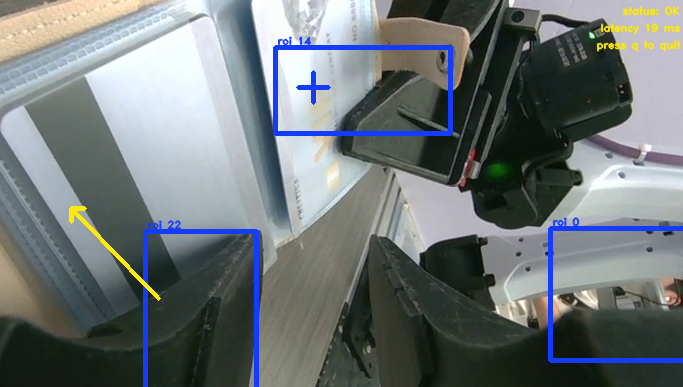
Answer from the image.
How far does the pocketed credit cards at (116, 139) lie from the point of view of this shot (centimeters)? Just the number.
10
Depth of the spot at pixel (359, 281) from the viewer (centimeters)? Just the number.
57
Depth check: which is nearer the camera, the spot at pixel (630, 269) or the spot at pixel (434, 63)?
spot at pixel (434, 63)
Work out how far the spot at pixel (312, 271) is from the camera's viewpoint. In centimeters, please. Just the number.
47
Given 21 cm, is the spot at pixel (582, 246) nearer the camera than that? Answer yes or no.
no
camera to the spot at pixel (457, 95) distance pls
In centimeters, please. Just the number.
23
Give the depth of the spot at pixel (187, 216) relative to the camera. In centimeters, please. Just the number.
13
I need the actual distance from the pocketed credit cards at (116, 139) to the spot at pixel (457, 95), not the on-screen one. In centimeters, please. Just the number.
17
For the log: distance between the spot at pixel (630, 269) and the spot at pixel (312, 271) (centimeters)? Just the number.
30
